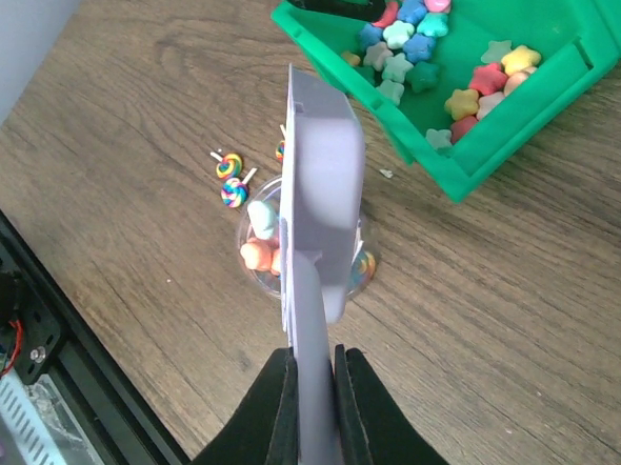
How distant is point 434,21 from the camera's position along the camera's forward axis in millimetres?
301

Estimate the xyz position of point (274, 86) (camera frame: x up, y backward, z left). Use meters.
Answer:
(0.135, -0.376, 0.034)

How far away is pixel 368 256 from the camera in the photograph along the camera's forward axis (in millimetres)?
289

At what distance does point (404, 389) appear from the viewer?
268 millimetres

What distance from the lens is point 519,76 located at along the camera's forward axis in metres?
0.26

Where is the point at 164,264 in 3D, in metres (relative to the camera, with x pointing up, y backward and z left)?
(-0.030, -0.381, 0.136)

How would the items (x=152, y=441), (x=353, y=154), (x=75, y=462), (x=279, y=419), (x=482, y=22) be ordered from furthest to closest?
(x=75, y=462) > (x=152, y=441) > (x=482, y=22) > (x=353, y=154) > (x=279, y=419)

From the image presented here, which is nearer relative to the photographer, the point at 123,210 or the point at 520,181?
the point at 520,181

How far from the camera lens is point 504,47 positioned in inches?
11.04

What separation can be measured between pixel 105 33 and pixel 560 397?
60.7 centimetres

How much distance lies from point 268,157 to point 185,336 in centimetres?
17.0

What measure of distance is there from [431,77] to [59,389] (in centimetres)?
43.7

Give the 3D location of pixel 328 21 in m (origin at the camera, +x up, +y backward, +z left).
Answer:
(0.160, -0.306, -0.014)

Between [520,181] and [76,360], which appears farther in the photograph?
[76,360]

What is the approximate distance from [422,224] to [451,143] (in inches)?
2.30

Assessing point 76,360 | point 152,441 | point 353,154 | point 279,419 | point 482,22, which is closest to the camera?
point 279,419

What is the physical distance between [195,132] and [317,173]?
0.32 metres

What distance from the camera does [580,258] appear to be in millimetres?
243

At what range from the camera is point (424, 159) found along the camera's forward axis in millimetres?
227

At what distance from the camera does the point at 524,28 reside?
26.2cm

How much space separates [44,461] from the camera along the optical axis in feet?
1.25

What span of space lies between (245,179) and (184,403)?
0.635 feet

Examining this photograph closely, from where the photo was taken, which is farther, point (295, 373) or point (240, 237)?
point (240, 237)
